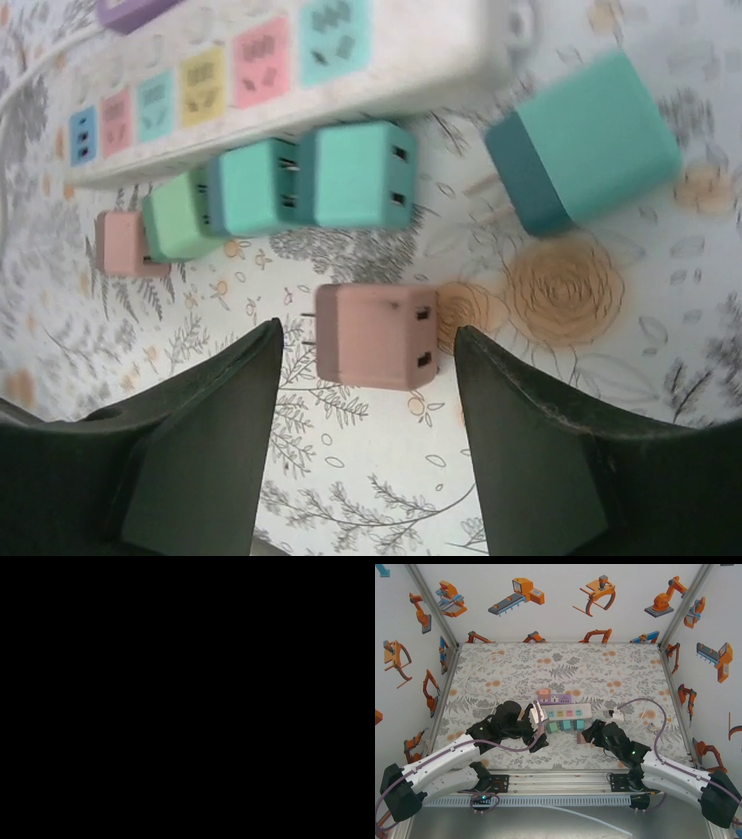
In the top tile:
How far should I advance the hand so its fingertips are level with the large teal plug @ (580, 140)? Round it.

3 cm

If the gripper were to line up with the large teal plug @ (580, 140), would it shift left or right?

Right

